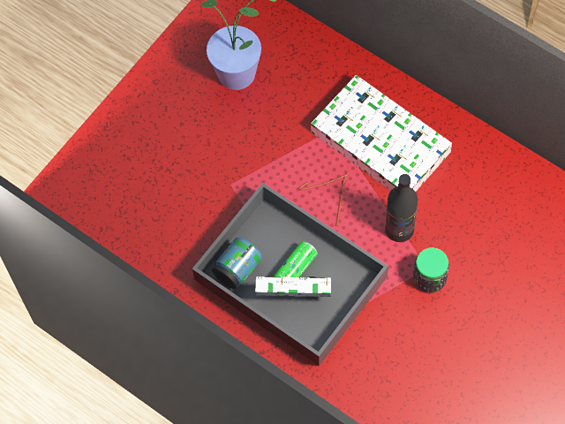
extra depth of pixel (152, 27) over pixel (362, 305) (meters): 1.2
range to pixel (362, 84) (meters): 4.2
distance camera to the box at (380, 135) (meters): 4.1
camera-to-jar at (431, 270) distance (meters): 3.9
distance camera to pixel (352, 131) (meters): 4.1
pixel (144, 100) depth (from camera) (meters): 4.2
